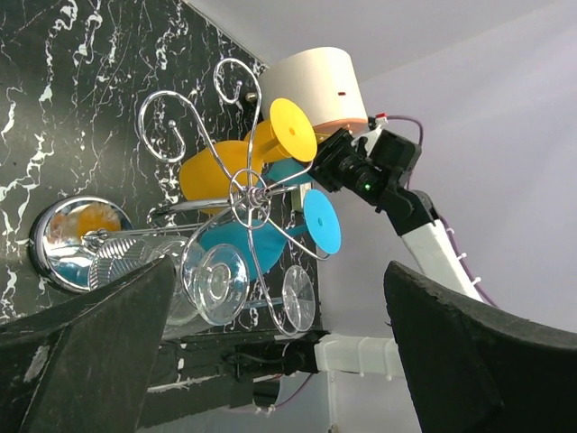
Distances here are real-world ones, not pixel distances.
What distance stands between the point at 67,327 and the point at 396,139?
0.57 m

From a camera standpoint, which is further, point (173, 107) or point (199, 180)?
point (173, 107)

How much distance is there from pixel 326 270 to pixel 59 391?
986mm

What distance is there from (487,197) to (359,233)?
1.087 feet

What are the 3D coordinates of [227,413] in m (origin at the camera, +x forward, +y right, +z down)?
(0.652, -0.101, 0.361)

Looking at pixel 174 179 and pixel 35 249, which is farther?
pixel 174 179

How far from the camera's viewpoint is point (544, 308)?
2.320ft

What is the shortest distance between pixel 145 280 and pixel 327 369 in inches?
23.93

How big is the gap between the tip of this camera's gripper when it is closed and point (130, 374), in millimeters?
68

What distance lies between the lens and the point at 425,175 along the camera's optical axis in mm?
911

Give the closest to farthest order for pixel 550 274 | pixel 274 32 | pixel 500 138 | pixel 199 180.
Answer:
pixel 199 180 → pixel 550 274 → pixel 500 138 → pixel 274 32

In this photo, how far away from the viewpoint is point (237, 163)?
41.7 cm

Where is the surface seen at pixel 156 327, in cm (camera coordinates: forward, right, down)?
(12.7, -4.5, 3.9)

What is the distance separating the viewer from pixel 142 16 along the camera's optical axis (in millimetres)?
669

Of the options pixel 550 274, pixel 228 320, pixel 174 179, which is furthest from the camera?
pixel 550 274

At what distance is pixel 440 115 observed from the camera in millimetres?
916

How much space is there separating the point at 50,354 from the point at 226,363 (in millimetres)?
654

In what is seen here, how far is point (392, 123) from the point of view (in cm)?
100.0

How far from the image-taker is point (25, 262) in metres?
0.44

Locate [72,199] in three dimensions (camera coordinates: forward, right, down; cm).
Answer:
(48.5, -29.0, -2.7)

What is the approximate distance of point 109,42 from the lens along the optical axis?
23.59 inches

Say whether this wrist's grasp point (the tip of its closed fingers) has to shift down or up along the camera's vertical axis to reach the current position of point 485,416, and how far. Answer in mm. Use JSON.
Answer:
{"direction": "down", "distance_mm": 23}

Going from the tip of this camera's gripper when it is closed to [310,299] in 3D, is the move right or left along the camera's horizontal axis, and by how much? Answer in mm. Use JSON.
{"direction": "right", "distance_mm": 30}

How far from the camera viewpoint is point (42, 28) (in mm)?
514

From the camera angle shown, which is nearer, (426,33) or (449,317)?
(449,317)

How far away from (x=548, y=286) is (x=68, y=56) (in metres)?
0.96

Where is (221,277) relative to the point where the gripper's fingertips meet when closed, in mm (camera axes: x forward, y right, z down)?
(99, -41, 22)
